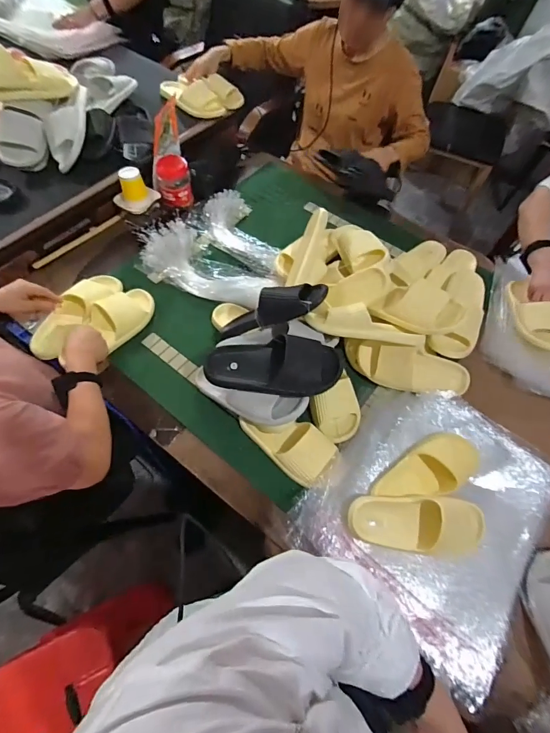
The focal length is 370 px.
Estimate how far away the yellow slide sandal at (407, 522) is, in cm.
68.7
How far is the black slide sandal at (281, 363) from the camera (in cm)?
74.0
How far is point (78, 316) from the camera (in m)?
0.864
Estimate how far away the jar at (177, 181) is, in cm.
106.8
